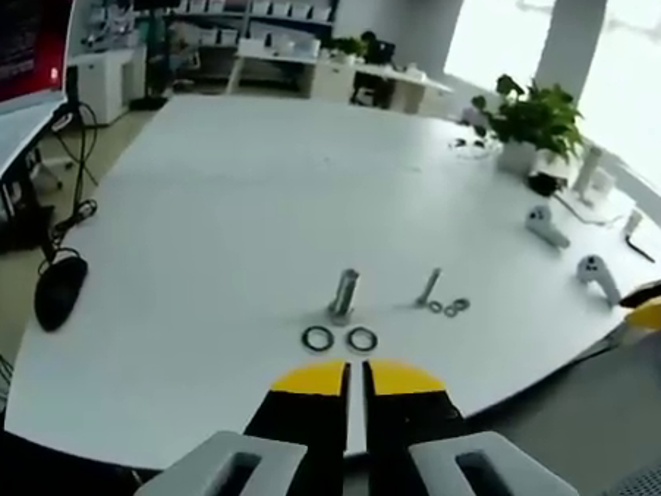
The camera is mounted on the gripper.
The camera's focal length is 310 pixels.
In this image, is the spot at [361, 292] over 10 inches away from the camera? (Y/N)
Y.

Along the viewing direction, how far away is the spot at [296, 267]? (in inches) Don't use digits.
Sixteen inches.

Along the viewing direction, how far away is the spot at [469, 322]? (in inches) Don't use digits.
Fifteen inches.

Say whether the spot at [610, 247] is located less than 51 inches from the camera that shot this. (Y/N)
Y.

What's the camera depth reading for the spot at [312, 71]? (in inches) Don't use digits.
One hundred twelve inches.

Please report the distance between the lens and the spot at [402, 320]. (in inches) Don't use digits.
Fifteen inches.

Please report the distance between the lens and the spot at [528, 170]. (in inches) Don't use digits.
Thirty-six inches.

